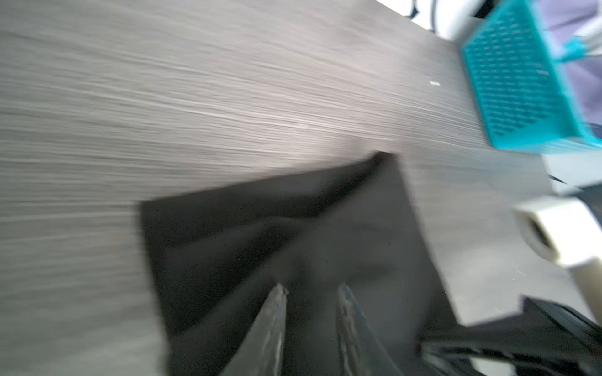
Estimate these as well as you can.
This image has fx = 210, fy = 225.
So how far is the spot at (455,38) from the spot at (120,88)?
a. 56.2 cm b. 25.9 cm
a
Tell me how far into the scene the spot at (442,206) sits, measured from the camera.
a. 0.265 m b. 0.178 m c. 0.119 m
a
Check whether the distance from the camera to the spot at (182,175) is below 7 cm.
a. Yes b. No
b
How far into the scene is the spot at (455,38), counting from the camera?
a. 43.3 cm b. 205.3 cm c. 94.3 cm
a
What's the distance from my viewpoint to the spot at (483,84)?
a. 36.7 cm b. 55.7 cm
a
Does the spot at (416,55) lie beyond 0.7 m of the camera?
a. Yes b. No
b
